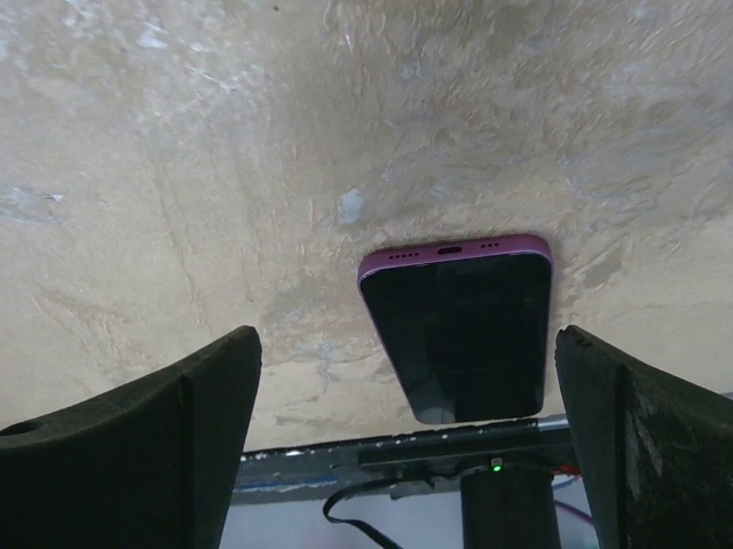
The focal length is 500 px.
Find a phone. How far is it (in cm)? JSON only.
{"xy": [456, 294], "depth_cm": 18.8}
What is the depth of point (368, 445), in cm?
35.1
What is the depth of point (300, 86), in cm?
12.7
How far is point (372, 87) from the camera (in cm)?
12.7
